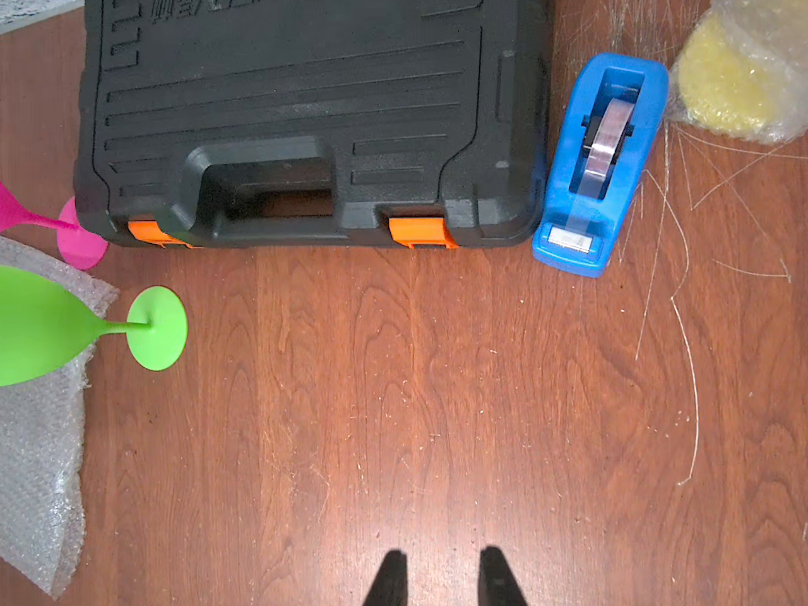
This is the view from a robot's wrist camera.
Prompt: If the robot grabbed at the view's centre and missed the bubble wrap at (22,423), on which side of the bubble wrap at (22,423) did that attempt land, left or right?
A: left
B: right
Response: B: right

Prompt: To centre the blue tape dispenser in the next shot, should the wrist yaw right or left?
A: left
B: right
Response: B: right

